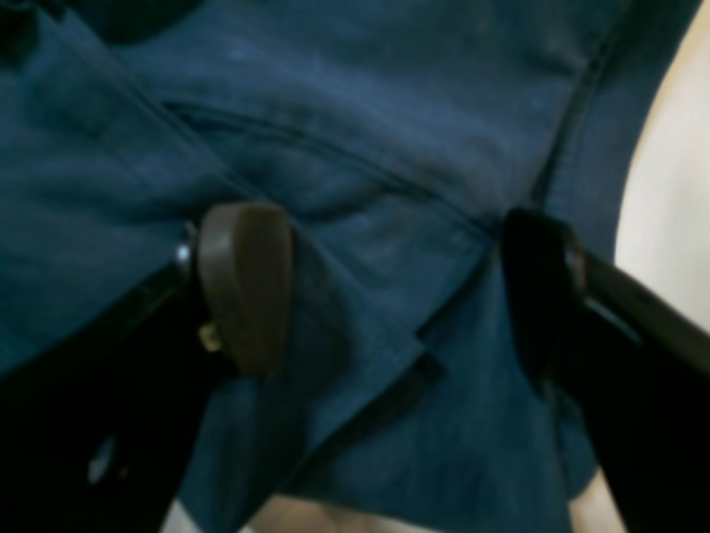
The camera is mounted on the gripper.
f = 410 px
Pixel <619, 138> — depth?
It's about 10.4 centimetres away.
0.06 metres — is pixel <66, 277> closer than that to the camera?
nope
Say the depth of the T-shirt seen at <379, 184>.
The depth is 9.7 centimetres.
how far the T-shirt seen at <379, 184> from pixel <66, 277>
Somewhere around 7.4 centimetres.
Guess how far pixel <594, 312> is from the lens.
Its depth is about 6.8 centimetres.
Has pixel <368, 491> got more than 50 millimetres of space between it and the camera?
yep
